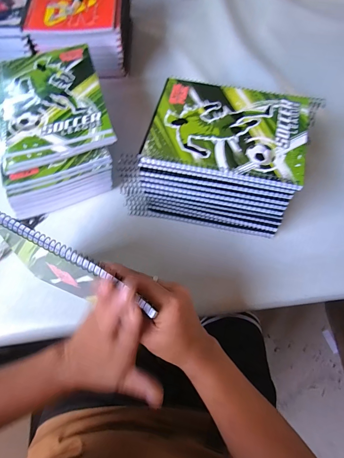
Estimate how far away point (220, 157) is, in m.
0.35
